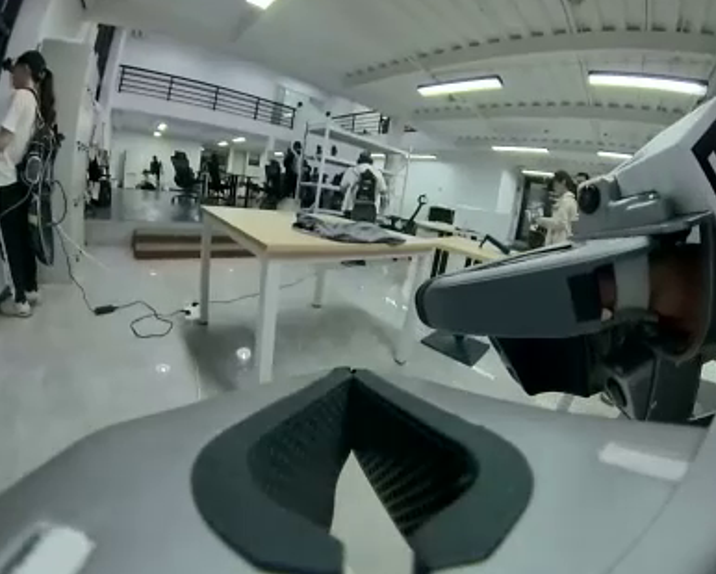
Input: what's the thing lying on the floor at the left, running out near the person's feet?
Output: It's a black cable with a small adapter-like block on it.
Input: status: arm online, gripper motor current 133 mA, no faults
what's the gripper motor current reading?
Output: The gripper motor current is 133 mA.
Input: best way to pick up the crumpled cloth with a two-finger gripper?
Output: Pinch a raised fold, lift slowly.
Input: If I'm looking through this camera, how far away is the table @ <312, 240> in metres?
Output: 1.01 m
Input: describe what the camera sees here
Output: A gripper's view of a bright, open workspace with a light wood-topped table holding a dark crumpled cloth, several people, shelving and office chairs in the background.
